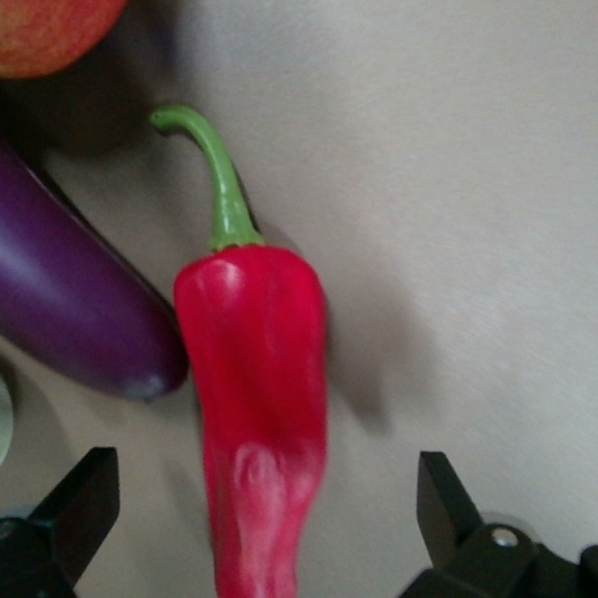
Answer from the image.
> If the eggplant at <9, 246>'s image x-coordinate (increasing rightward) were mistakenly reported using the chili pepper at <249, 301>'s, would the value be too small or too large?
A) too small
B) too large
B
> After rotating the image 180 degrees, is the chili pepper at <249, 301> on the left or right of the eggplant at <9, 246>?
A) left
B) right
A
